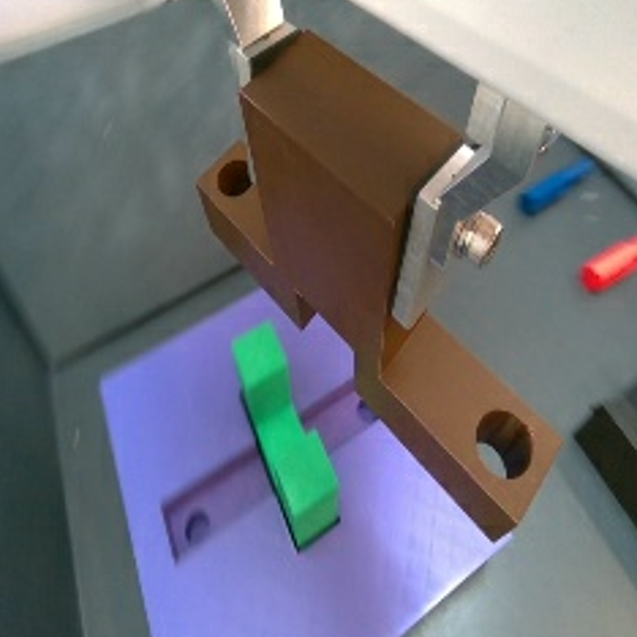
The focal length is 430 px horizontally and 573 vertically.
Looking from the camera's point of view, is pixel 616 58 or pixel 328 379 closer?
pixel 616 58

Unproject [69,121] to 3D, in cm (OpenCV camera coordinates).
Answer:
(-23.0, -13.7, 38.3)

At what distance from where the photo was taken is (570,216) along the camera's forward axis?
494 mm

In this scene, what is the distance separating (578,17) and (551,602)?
35.4cm

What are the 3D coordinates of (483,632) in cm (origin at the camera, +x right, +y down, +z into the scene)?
(12.0, 17.2, 31.3)

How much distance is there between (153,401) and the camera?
1.104 feet

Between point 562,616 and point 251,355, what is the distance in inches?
10.61

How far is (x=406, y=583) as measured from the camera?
27.8 centimetres

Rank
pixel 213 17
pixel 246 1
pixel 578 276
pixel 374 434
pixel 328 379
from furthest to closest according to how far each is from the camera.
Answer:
pixel 578 276
pixel 213 17
pixel 328 379
pixel 374 434
pixel 246 1

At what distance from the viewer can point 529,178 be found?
0.522 metres

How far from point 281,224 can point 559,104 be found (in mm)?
116

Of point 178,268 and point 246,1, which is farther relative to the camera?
point 178,268

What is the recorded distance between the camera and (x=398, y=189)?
11.7 cm

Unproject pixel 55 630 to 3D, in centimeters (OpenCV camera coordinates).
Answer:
(-18.5, 16.5, 29.5)

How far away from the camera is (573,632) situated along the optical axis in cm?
31.3

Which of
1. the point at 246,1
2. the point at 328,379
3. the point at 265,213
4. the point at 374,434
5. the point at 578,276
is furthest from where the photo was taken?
the point at 578,276

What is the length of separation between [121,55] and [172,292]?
175 millimetres

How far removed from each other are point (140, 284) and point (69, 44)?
0.570 ft

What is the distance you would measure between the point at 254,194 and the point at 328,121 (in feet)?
0.325

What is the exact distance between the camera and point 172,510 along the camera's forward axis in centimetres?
31.2

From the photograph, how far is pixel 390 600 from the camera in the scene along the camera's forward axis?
0.274 metres

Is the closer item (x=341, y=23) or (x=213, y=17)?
(x=213, y=17)

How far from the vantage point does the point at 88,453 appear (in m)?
0.375
